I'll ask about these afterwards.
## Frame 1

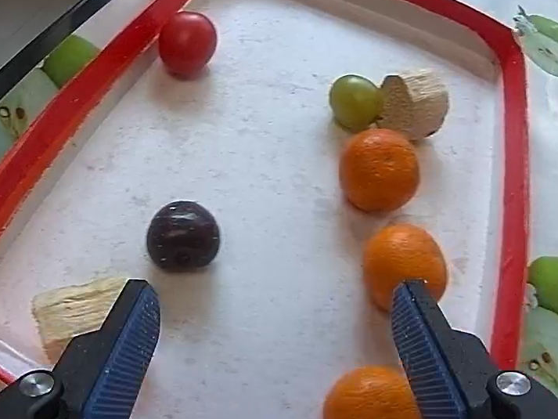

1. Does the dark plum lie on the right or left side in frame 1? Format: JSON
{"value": "left"}
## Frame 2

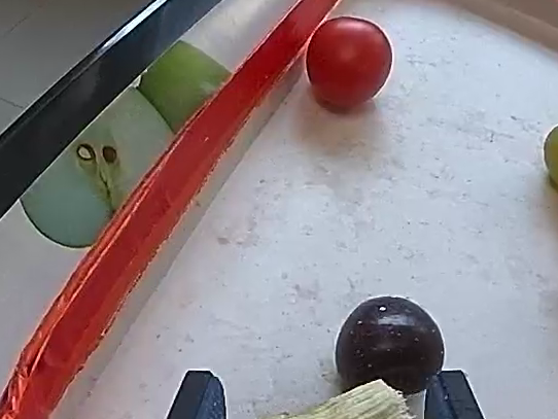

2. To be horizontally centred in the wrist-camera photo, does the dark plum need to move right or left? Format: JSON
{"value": "left"}
